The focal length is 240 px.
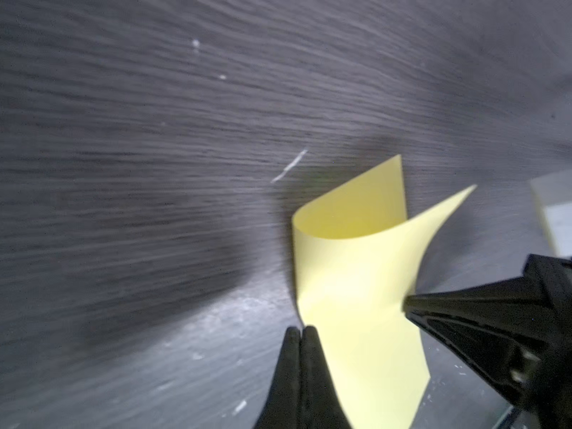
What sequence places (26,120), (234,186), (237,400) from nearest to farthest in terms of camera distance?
(26,120), (234,186), (237,400)

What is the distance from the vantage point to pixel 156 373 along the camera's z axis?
0.10 metres

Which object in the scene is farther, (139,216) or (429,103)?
(429,103)

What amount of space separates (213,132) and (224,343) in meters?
0.09

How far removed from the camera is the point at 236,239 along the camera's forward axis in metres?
0.11

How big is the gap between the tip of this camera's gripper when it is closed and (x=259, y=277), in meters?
0.03

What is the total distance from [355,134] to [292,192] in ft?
0.15

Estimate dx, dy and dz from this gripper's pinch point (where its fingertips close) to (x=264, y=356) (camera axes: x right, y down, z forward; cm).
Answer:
(-1.5, 2.1, 3.1)

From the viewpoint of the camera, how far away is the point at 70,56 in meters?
0.07

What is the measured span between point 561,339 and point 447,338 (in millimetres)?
59

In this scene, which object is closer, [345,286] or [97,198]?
[97,198]

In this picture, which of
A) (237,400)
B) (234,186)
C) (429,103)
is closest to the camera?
(234,186)

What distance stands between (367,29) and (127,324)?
16.2 centimetres

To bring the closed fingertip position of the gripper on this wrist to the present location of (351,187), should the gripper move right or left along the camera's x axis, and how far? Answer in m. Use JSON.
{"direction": "right", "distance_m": 0.033}

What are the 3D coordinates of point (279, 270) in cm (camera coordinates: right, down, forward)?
(-0.3, 2.6, 12.1)

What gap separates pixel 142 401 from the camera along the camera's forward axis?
0.332 feet

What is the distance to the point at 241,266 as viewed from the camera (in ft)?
0.36

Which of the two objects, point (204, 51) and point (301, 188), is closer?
point (204, 51)

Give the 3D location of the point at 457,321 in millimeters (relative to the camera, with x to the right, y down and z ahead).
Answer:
(112, 66, 154)

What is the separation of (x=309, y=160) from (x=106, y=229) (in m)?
0.08

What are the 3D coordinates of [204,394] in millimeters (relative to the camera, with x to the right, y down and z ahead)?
(-37, 77, 114)

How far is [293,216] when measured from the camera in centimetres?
11.8

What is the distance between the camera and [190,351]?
0.350ft

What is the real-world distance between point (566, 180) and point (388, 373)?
0.523ft

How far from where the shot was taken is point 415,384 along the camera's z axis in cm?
20.8

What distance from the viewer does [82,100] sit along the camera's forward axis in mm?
74

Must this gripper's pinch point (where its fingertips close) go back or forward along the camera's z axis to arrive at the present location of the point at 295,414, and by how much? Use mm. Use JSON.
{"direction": "back", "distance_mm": 36}
